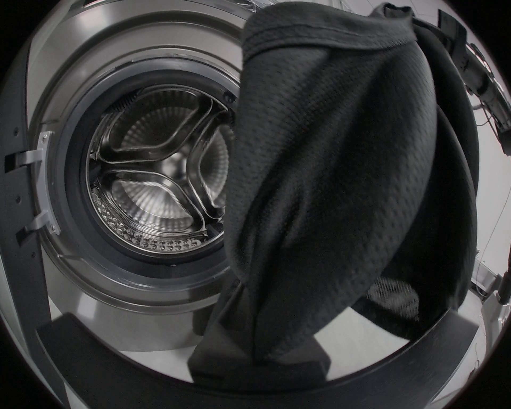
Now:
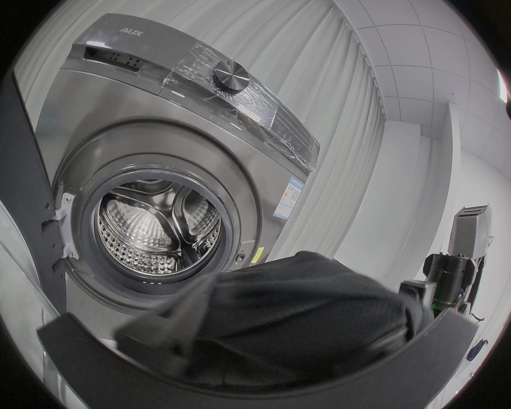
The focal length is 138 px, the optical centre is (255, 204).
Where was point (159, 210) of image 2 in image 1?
[171, 181]
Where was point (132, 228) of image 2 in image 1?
[142, 210]
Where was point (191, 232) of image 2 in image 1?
[214, 205]
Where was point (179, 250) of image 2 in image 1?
[203, 229]
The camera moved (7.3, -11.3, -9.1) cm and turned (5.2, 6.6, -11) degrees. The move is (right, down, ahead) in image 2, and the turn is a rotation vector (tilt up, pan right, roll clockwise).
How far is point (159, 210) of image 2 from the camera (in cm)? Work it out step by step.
In image 1: (171, 181)
Lens distortion: too large to triangulate
Depth by eye ≈ 46.7 cm
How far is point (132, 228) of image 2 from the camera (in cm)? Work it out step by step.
In image 1: (142, 210)
Lens distortion: too large to triangulate
Depth by eye ≈ 41.1 cm
